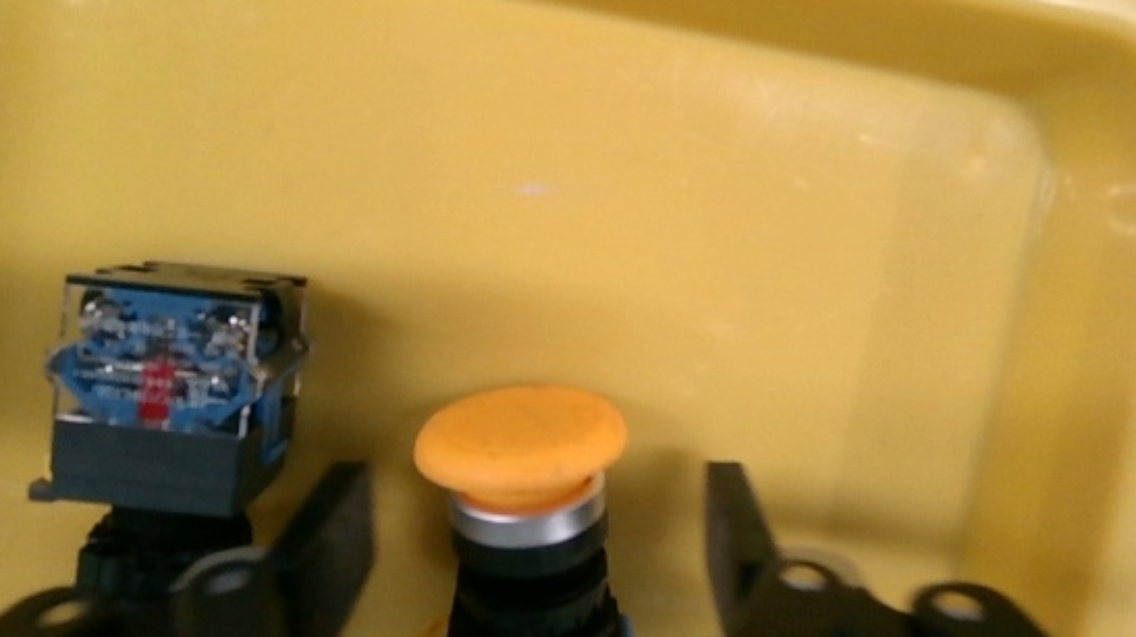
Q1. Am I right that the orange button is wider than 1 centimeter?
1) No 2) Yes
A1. 2)

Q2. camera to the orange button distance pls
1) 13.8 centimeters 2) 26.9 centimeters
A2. 1)

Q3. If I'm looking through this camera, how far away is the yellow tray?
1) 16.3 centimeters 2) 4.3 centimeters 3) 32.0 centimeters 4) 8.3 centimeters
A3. 1)

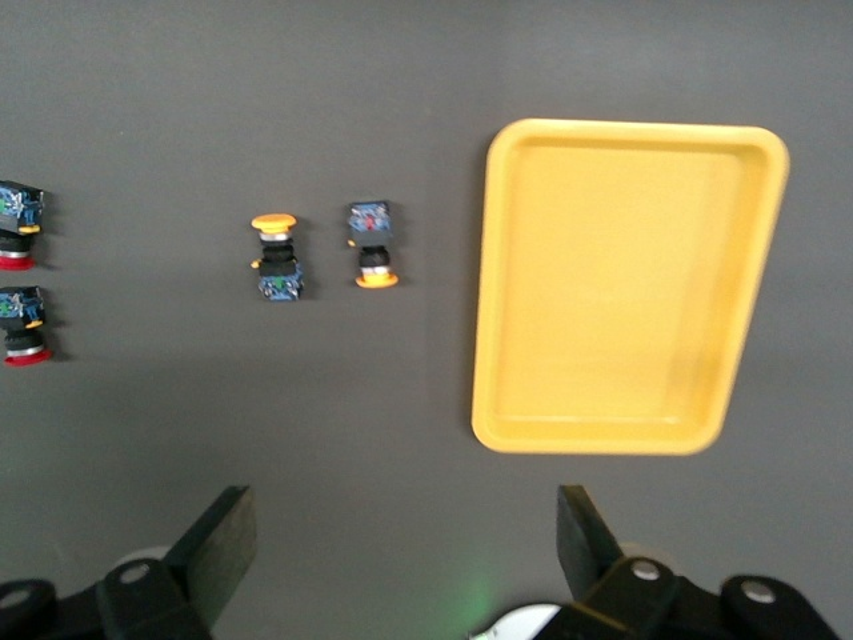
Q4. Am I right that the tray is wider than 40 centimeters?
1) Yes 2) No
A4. 2)

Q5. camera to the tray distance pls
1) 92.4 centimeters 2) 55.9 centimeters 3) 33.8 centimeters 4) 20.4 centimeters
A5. 2)

